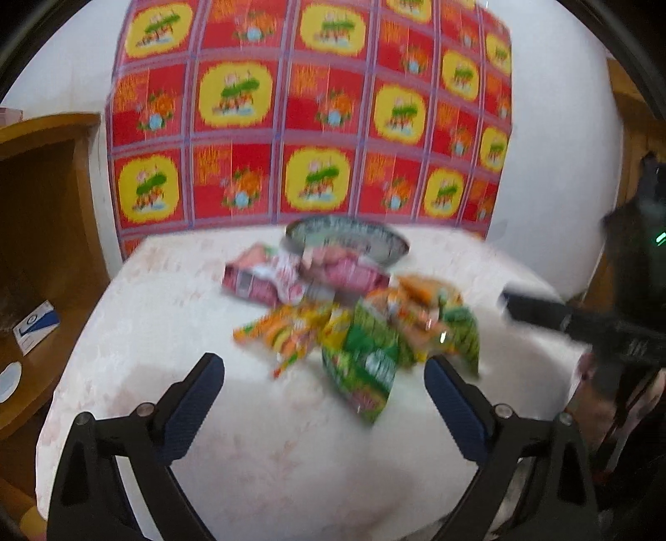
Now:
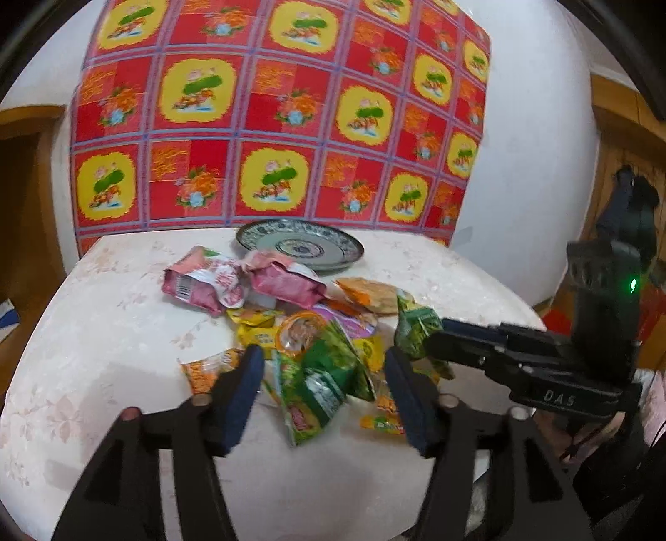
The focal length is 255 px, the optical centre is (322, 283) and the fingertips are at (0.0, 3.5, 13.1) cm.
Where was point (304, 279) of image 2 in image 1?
[371, 272]
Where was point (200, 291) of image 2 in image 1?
[259, 286]
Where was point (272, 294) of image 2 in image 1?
[343, 287]
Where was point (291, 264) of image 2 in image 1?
[360, 258]
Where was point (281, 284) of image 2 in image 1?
[352, 276]
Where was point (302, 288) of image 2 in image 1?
[370, 280]
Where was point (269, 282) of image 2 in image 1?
[341, 275]
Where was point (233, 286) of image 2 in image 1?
[292, 281]
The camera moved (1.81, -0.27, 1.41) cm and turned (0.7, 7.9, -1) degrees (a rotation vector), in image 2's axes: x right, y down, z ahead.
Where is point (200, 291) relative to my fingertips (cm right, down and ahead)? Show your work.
Same point in image 1: (259, 286)
Lens distortion: too large to triangulate
Depth: about 18.5 cm
Right of the camera: about -9.6 cm
Down from the camera: about 0.6 cm
From the fingertips = (right, down, depth) - fingertips = (-9.6, 0.6, 18.5) - (0.0, 3.5, 13.1) = (-9.6, -2.9, 5.4) cm
Would closing now pinch that exact spot? no
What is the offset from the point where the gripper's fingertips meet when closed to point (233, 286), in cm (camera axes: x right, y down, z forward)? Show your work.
Same point in image 1: (292, 281)
Lens distortion: too large to triangulate
Depth: about 20.5 cm
Right of the camera: about -7.5 cm
Down from the camera: about 0.3 cm
From the fingertips = (right, down, depth) - fingertips = (-7.5, 0.3, 20.5) - (0.0, 3.5, 13.1) = (-7.5, -3.2, 7.4) cm
Would closing now pinch that exact spot? no
